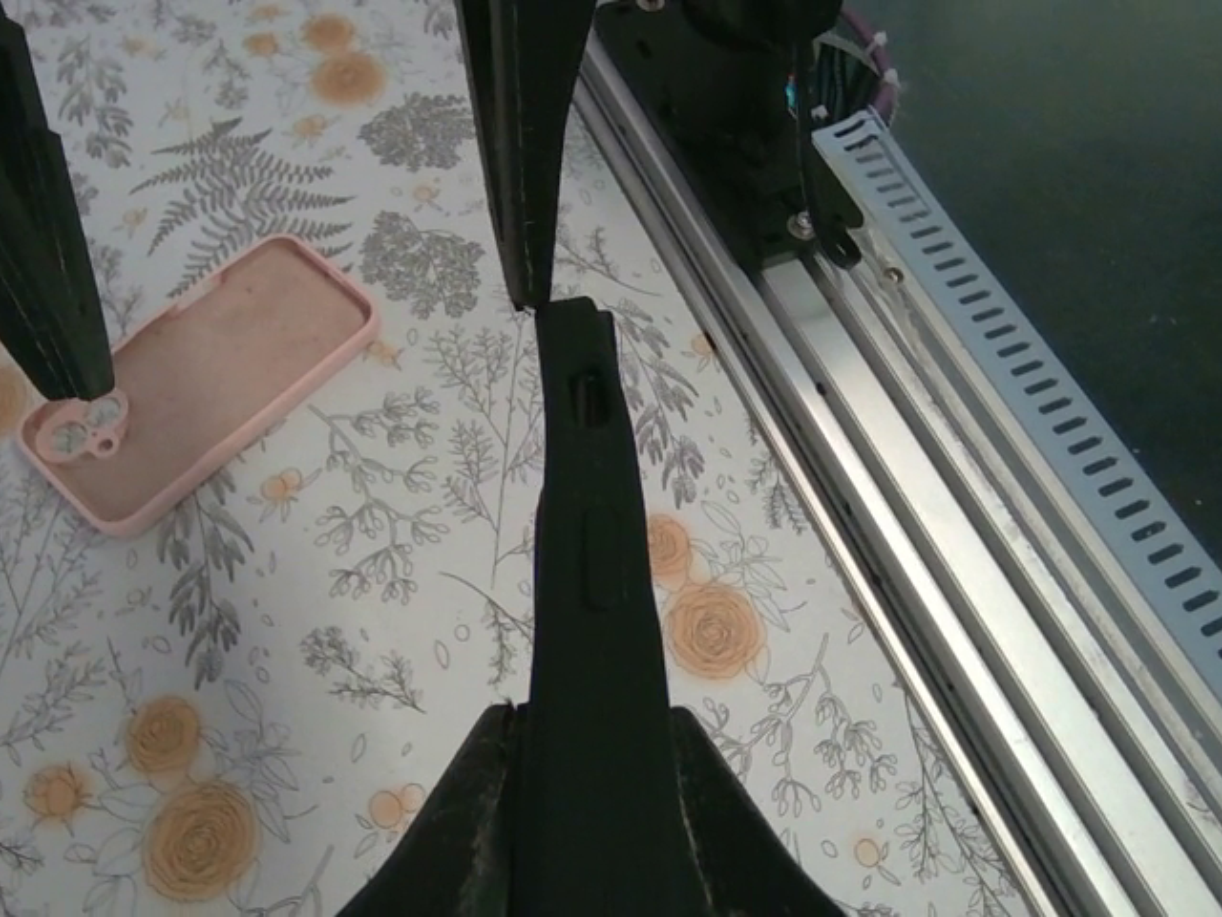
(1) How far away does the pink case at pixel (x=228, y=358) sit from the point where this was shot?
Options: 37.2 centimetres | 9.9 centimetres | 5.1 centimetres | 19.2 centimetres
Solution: 37.2 centimetres
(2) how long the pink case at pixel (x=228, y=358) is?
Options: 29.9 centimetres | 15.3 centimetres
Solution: 15.3 centimetres
